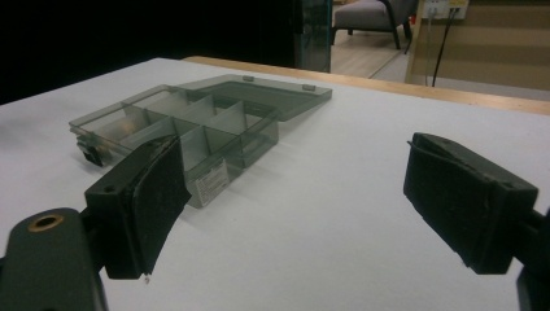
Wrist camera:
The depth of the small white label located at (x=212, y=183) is 23.9 cm.
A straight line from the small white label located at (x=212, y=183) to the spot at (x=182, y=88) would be 18.9 cm long.
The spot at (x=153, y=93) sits 38.1 cm from the camera.
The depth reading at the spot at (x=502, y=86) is 130.8 cm.
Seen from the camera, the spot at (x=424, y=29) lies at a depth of 136.7 cm.
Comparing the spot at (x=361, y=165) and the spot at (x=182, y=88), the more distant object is the spot at (x=182, y=88).
